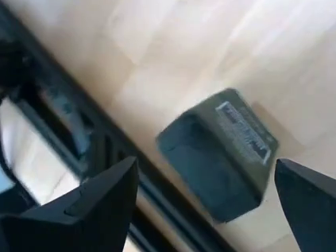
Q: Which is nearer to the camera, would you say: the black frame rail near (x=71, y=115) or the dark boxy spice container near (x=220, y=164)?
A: dark boxy spice container
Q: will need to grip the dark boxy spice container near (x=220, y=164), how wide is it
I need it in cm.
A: 5.5
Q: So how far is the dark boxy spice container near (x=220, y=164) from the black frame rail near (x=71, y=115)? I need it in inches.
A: 6.6
